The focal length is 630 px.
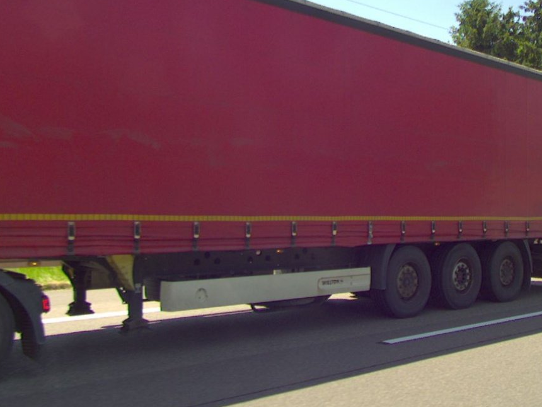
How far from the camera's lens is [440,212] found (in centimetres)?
922

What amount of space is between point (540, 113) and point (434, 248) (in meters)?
3.34

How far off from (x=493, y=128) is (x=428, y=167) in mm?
1844

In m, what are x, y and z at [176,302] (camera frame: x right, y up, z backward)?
(-1.02, -1.05, -6.95)

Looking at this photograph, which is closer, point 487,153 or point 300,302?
point 300,302

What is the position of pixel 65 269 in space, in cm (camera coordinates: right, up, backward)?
(-213, -66, -671)

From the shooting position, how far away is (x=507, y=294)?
10.4 meters

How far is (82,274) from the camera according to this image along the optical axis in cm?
675

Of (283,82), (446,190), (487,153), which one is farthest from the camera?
(487,153)

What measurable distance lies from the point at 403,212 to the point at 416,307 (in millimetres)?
1387

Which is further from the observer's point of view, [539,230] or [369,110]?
[539,230]

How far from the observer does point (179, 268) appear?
701 cm

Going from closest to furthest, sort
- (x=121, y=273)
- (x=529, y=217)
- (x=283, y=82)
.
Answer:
(x=283, y=82) < (x=121, y=273) < (x=529, y=217)

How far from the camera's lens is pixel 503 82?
10.3 meters

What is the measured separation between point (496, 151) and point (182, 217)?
5.92 meters

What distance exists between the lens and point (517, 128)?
1047 centimetres

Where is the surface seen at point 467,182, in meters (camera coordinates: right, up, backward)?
(3.11, 0.33, -9.63)

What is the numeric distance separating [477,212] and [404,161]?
1857mm

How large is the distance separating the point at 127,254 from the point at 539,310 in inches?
243

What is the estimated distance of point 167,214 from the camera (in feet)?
21.3

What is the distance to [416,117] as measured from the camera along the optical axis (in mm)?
8912

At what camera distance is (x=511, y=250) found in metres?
10.5

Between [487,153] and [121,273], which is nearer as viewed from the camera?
[121,273]
